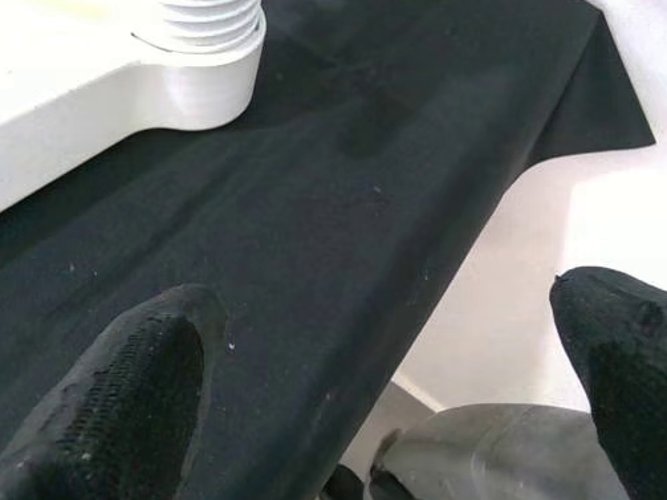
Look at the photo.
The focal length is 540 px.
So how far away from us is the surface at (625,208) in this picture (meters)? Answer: 0.495 meters
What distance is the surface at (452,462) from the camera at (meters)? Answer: 0.421 meters
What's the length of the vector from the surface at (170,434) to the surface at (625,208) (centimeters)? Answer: 51.9 centimeters
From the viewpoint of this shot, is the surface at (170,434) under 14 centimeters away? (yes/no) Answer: yes
